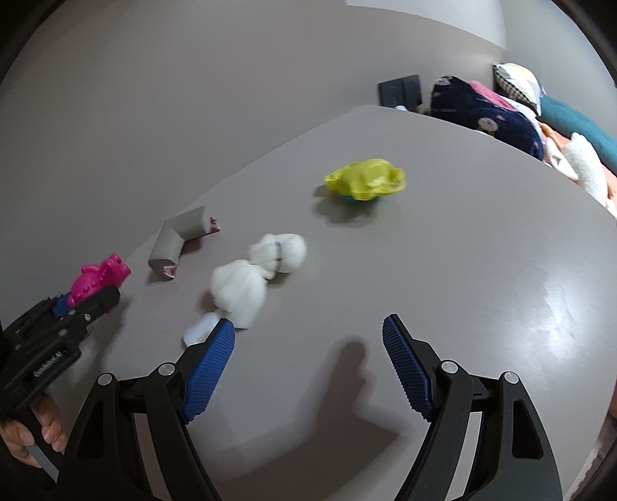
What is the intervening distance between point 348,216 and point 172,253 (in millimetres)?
158

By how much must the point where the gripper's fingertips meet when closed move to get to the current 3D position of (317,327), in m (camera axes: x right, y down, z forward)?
(0.004, 0.006, 0.014)

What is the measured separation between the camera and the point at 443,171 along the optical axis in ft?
0.681

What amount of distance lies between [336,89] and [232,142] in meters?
0.202

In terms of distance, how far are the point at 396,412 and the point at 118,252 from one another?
1.120ft

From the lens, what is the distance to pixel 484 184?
0.183 m

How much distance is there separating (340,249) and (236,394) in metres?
0.125

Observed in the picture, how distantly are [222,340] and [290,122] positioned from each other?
0.324 m

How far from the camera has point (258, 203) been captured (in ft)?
0.793

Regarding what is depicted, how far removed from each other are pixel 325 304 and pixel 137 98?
0.289 m

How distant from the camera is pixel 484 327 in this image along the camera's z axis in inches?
4.43

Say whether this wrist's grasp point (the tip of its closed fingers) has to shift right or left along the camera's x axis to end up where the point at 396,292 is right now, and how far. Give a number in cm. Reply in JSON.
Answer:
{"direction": "right", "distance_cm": 5.6}

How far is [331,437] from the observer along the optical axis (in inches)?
3.94

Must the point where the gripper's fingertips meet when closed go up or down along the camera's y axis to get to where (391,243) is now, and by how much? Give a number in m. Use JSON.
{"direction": "up", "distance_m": 0.048}

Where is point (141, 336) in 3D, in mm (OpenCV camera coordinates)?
(-152, 71, 170)

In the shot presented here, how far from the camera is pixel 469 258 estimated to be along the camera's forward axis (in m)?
0.143

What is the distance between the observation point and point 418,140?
25.5 cm

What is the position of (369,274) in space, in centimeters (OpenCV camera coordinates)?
(4.2, 1.0, 15.8)

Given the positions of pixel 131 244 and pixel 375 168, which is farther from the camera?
pixel 131 244

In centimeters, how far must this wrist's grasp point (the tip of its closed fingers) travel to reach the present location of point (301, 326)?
1.9

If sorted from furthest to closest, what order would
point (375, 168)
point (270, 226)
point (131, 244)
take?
1. point (131, 244)
2. point (270, 226)
3. point (375, 168)

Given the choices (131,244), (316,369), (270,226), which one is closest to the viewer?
(316,369)

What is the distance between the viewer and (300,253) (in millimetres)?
159

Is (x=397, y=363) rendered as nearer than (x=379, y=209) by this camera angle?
Yes

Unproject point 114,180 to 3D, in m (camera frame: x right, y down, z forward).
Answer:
(-0.227, -0.092, 0.198)

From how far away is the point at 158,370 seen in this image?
67 millimetres

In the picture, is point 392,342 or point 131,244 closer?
point 392,342
